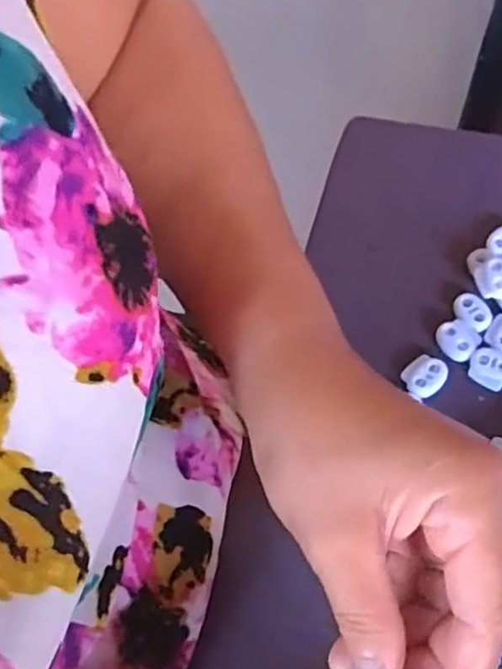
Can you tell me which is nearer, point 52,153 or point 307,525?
point 52,153

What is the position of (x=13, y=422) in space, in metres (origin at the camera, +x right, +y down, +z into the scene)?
(-0.061, 0.025, 0.178)

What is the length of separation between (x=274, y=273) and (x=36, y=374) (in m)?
0.097

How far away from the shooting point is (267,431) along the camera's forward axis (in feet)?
0.709

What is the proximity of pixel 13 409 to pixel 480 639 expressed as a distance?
144mm

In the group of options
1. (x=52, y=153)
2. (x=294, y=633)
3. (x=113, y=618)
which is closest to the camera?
(x=52, y=153)

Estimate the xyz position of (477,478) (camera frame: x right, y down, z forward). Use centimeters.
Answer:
(6.5, 4.1, 17.7)

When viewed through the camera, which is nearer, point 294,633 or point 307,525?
point 307,525

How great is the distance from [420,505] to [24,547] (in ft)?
0.364

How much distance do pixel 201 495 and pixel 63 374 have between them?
0.119 m

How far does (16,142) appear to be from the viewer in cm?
16.7

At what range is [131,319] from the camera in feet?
0.634

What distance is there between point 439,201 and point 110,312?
0.818 ft

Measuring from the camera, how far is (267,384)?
0.713 ft

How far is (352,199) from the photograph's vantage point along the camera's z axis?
38.3 cm

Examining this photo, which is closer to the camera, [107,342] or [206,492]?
[107,342]

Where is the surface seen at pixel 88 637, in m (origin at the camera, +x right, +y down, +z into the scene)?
(-0.060, 0.112, 0.234)

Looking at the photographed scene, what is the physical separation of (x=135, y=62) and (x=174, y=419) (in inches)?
5.70

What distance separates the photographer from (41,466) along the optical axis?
0.182 m

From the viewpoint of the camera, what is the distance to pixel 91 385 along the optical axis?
184 millimetres

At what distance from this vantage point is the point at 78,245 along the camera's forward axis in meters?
0.179

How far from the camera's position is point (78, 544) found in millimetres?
179

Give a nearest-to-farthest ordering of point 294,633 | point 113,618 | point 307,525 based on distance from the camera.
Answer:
point 307,525 → point 113,618 → point 294,633
